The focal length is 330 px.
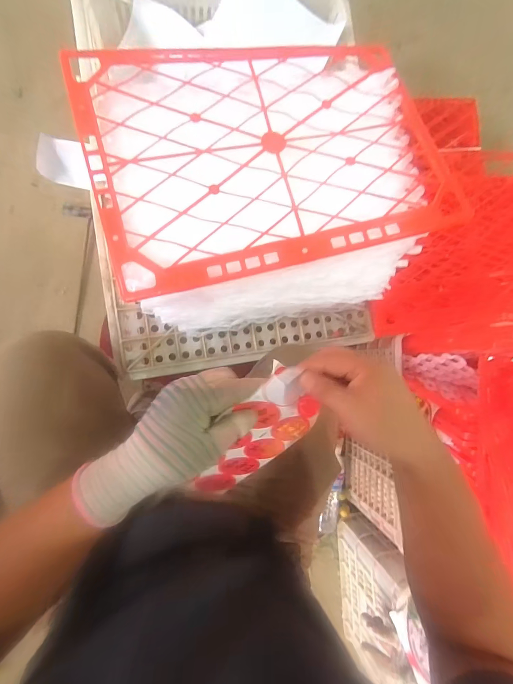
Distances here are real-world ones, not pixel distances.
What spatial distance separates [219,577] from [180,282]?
0.958 ft

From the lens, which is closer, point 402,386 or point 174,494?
point 402,386

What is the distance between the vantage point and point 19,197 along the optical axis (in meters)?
0.841

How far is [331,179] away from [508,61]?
1515mm

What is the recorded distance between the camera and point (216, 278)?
36.4cm

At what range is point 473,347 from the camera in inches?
25.86

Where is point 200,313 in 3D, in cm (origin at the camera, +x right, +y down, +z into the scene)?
(-8.6, -4.4, 50.5)

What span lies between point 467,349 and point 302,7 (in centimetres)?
78.5

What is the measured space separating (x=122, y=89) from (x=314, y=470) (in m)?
0.537

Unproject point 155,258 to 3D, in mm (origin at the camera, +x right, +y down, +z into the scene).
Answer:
(-107, -88, 347)

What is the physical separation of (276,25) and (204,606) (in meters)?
0.959

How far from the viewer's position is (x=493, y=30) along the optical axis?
1.246 metres

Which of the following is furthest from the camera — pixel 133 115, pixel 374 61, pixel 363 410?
pixel 374 61

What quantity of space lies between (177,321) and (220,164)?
239 mm

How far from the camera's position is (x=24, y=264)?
0.827 metres

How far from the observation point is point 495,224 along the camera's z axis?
2.228 feet

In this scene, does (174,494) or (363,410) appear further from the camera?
(174,494)

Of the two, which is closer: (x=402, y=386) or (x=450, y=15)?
(x=402, y=386)

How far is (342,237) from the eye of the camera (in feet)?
1.235

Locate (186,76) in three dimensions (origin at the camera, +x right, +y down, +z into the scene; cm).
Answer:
(-8.1, -31.0, 38.3)

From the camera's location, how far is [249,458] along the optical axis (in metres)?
0.365

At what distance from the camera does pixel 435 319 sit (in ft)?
2.180

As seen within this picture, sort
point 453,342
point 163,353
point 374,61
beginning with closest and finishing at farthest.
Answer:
point 374,61 → point 163,353 → point 453,342
